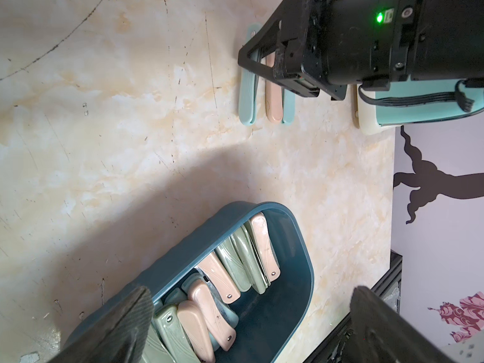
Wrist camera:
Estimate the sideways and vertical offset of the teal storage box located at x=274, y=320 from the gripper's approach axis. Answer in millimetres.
right: 34, down: 181
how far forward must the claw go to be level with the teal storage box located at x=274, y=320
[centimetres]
10.5
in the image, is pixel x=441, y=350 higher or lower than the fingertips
lower
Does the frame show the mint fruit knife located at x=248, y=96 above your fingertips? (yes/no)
yes
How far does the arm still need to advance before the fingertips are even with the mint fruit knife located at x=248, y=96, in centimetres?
19.3
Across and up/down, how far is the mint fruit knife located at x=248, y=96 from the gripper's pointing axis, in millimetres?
right: 1, up: 61
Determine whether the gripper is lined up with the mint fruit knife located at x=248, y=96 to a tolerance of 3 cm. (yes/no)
no
